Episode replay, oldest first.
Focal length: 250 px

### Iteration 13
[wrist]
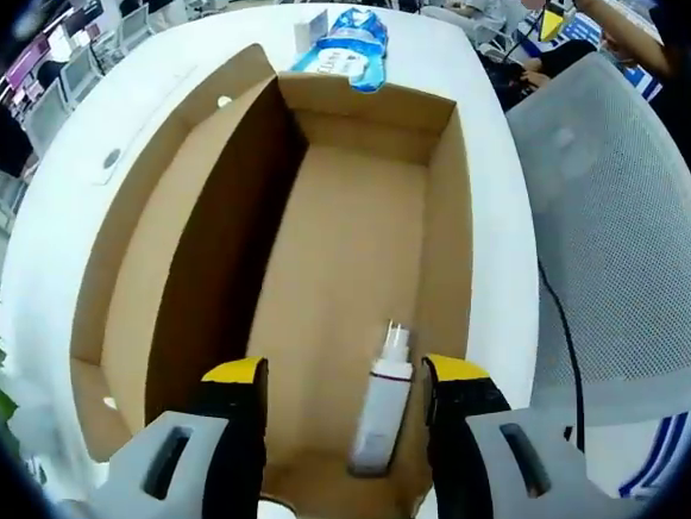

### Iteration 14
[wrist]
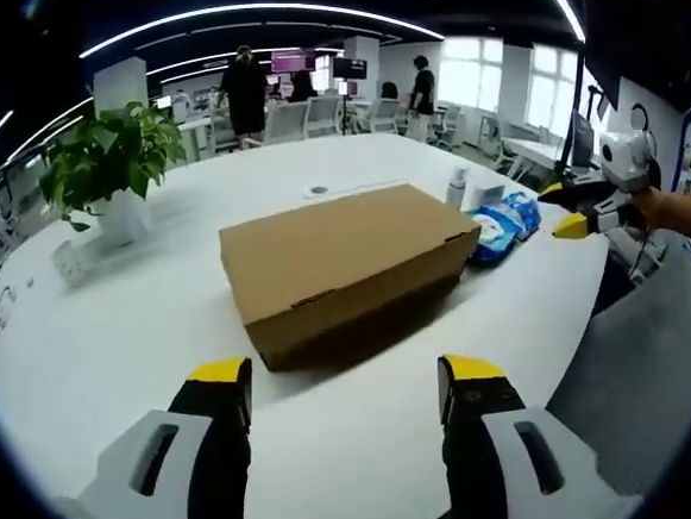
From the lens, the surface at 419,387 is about 22.3 cm away.
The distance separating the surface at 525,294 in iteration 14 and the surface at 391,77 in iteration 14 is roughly 705.8 cm.
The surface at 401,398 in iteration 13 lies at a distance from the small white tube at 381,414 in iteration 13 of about 1.8 cm.
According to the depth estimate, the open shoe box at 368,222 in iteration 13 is 21.6 cm from the camera.
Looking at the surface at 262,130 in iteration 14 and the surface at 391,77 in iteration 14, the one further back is the surface at 391,77 in iteration 14.
